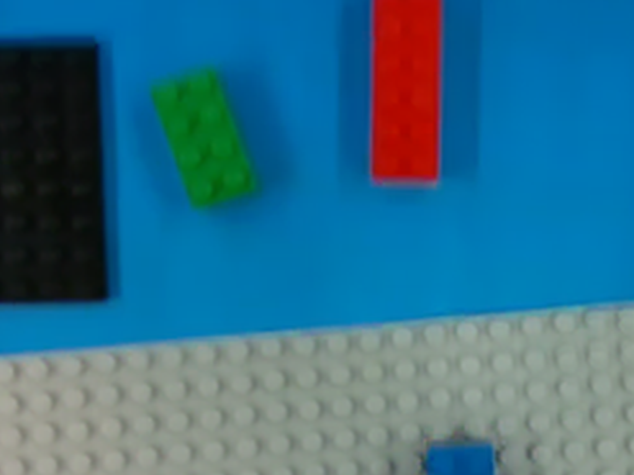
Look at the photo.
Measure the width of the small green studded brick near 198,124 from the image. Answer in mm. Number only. 15
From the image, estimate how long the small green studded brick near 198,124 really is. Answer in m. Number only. 0.030
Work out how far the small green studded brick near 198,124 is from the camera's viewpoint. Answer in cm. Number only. 27.4
